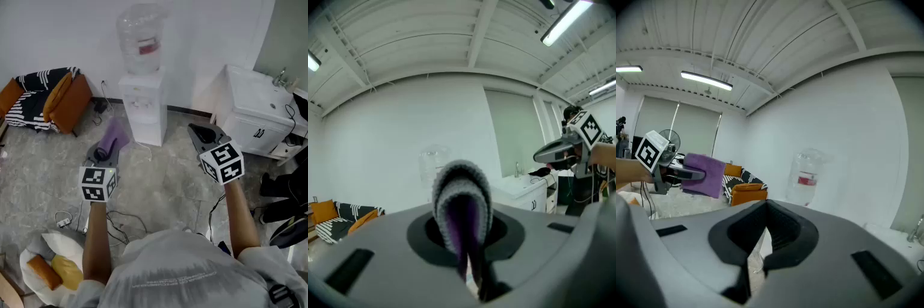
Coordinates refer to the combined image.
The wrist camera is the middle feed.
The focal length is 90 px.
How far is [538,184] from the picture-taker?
82.6 centimetres

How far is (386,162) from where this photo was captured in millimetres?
1078

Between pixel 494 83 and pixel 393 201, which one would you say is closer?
pixel 393 201

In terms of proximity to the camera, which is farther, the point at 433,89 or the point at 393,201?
the point at 433,89

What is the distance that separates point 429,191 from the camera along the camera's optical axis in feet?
2.26

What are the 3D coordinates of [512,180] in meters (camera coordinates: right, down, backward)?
(0.740, 0.385, -1.188)

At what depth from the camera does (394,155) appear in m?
1.10

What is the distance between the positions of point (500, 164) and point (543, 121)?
168.8cm

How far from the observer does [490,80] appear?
1.42 metres

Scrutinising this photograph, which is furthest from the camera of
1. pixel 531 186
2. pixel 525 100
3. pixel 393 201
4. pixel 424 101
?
pixel 525 100

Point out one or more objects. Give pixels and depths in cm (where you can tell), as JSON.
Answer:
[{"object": "dispenser bottle", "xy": [432, 160], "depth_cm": 71.0}, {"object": "cloth", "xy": [460, 195]}]

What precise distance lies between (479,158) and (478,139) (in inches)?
10.61

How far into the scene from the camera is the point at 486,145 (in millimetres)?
1288

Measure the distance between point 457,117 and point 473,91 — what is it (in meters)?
0.60

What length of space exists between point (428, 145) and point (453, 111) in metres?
0.62

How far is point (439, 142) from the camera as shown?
1.21 m

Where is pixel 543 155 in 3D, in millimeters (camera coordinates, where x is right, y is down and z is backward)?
(203, 5, -180)

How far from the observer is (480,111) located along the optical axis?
1.33 meters
